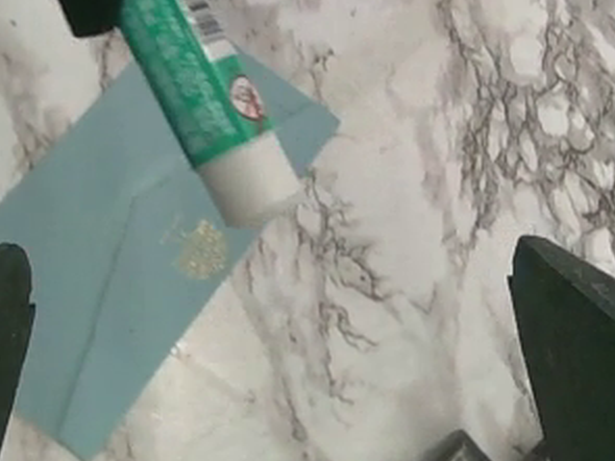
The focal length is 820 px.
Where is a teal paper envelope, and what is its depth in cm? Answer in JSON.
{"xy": [126, 240], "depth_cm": 40.8}
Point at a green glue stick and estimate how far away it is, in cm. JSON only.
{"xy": [209, 103], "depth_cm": 16.0}
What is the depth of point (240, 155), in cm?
16.0
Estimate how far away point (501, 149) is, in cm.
48.8
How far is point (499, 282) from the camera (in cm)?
45.4
